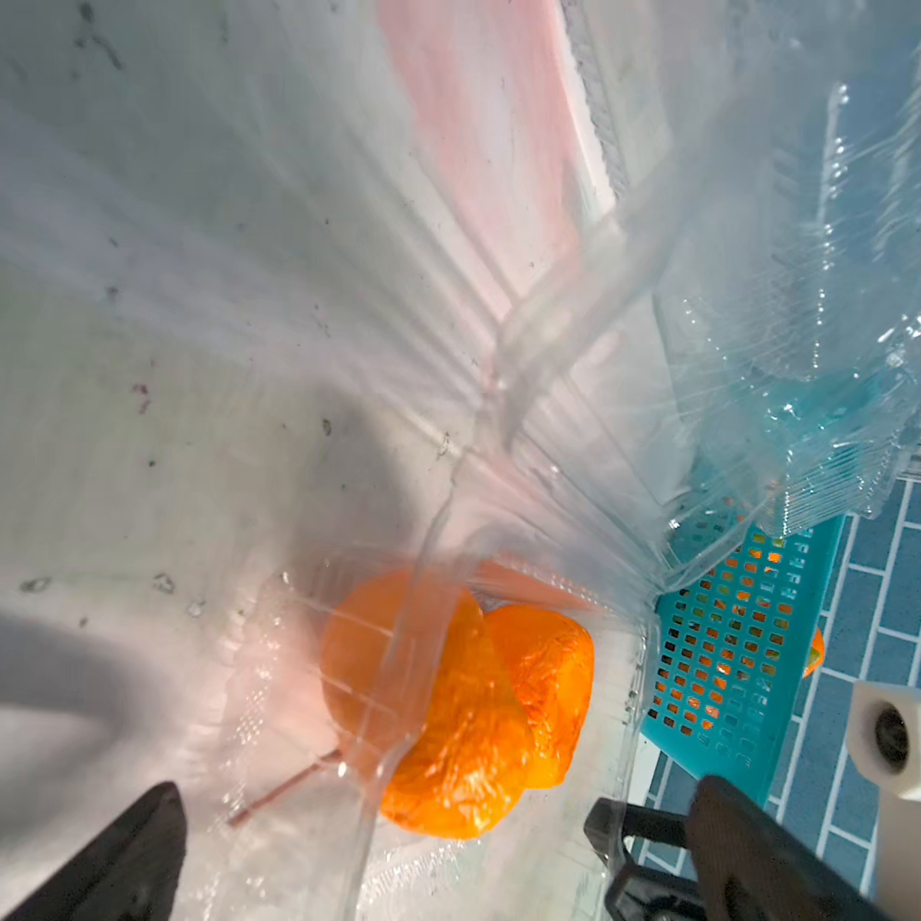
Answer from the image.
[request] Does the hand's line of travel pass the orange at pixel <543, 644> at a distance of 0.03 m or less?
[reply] No.
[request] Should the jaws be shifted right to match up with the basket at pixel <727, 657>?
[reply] Yes.
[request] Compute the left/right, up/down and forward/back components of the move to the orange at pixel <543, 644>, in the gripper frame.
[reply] Right by 0.036 m; down by 0.039 m; forward by 0.075 m.
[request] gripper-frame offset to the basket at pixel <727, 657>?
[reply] Right by 0.217 m; down by 0.192 m; forward by 0.229 m.
